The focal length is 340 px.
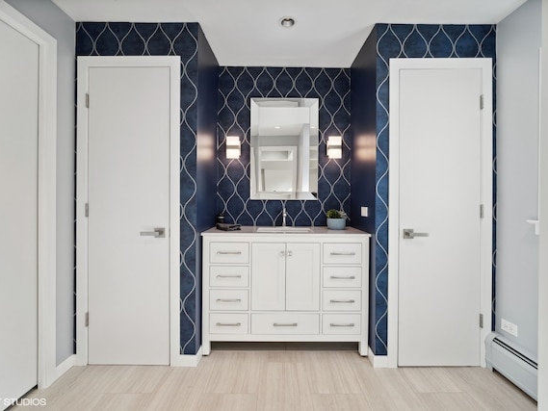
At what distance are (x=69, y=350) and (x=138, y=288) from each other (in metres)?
0.67

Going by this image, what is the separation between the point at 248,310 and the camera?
9.23 ft

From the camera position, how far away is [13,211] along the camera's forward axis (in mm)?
2074

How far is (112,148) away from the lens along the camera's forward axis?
2615 millimetres

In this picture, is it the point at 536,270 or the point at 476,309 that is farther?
the point at 476,309

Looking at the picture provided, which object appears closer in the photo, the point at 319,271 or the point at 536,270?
the point at 536,270

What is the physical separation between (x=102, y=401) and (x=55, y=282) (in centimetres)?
85

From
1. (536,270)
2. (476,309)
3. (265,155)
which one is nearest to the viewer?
(536,270)

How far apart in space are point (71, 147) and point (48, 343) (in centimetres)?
139

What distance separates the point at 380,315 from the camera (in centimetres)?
261

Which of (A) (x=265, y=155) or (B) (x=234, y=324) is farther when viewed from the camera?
(A) (x=265, y=155)

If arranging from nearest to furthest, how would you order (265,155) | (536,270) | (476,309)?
1. (536,270)
2. (476,309)
3. (265,155)

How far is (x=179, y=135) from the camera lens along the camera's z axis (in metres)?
2.61

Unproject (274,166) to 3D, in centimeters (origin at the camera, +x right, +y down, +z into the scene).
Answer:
(1, -40, 353)

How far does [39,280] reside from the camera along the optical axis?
7.45 ft

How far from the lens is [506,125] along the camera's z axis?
98.6 inches

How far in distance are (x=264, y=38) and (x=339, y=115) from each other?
3.60ft

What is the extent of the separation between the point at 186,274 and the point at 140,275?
1.15ft

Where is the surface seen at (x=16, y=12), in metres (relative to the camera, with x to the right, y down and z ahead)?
(-1.52, -1.14, 2.03)

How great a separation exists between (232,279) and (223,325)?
1.26 ft

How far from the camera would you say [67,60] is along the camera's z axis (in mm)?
2555

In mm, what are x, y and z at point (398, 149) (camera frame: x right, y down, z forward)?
(940, -423, 2600)

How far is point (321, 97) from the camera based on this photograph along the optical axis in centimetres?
352
